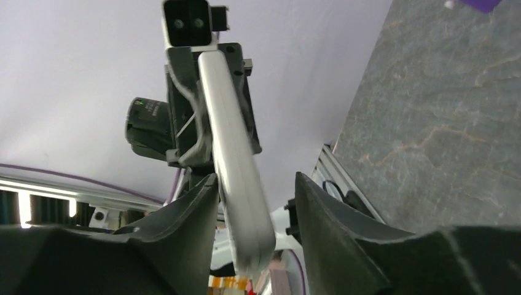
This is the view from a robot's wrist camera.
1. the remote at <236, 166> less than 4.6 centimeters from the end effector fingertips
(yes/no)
Yes
